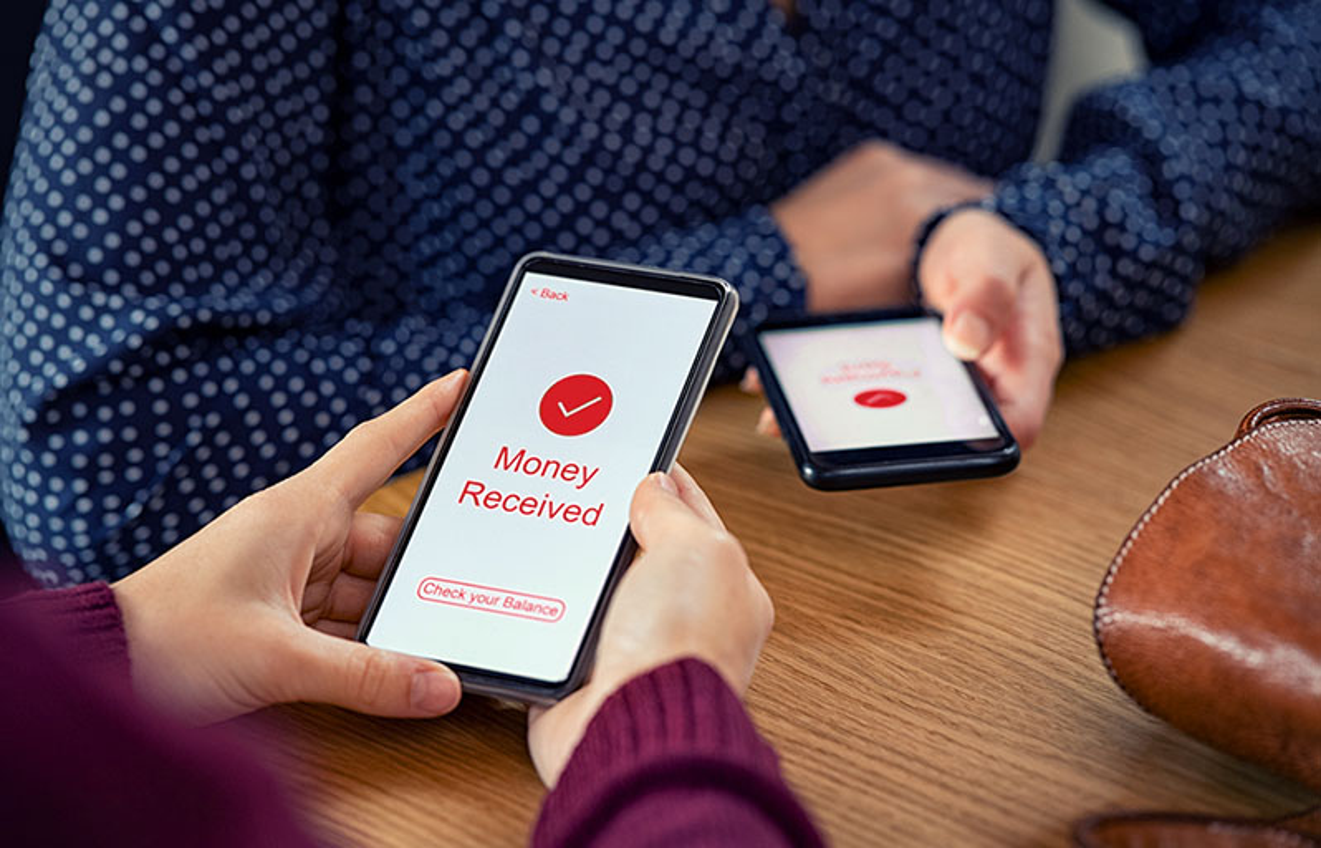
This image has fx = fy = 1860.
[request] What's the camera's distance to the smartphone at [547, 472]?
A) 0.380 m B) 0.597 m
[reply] B)
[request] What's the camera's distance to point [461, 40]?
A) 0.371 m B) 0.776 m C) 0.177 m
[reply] B)
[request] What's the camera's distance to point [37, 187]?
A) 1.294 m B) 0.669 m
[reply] B)
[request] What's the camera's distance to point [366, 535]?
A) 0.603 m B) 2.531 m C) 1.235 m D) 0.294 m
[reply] A)
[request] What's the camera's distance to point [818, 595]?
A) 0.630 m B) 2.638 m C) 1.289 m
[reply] A)
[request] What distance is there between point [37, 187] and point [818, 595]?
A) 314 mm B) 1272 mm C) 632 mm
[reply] A)
